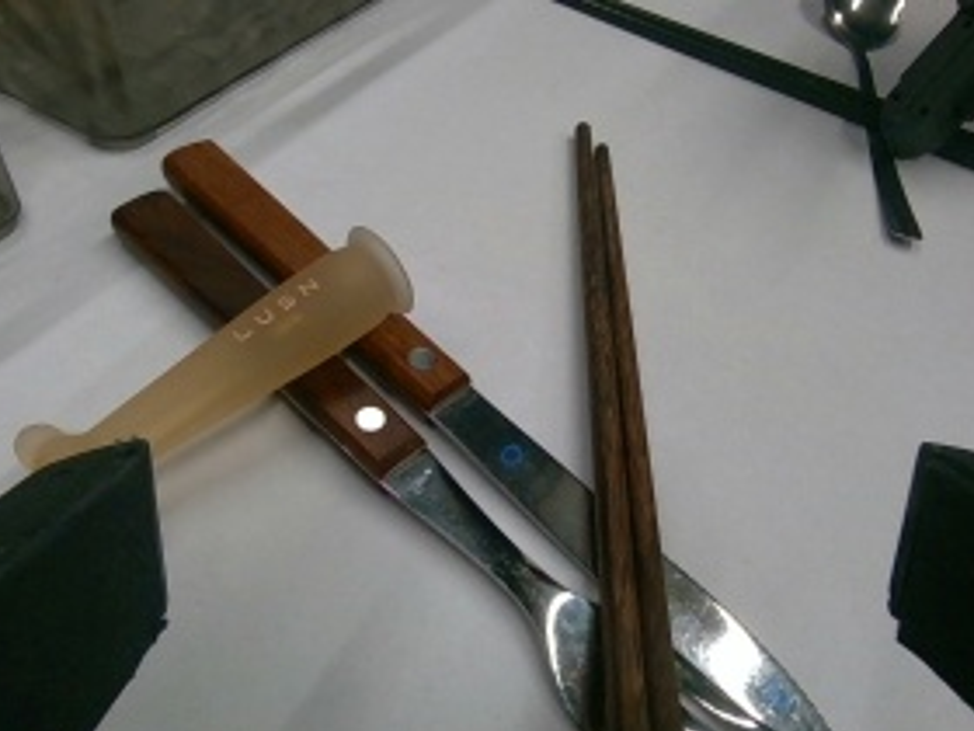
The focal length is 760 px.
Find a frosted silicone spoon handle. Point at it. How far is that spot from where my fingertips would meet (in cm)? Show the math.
Where the fingertips would meet: at (528, 460), depth ≈ 11.2 cm
Frosted silicone spoon handle: at (332, 304), depth ≈ 14.9 cm
Forward = object depth − fingertip depth = 14.9 − 11.2 = 3.7 cm
Right of the fingertips ≈ -3.5 cm
Down from the fingertips ≈ -2.9 cm
Straight-line distance = √(forward² + right² + down²) = √(3.7² + (-3.5)² + (-2.9)²) = 5.9 cm
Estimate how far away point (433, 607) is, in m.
0.139
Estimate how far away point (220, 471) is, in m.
0.151
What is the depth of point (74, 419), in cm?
15.5
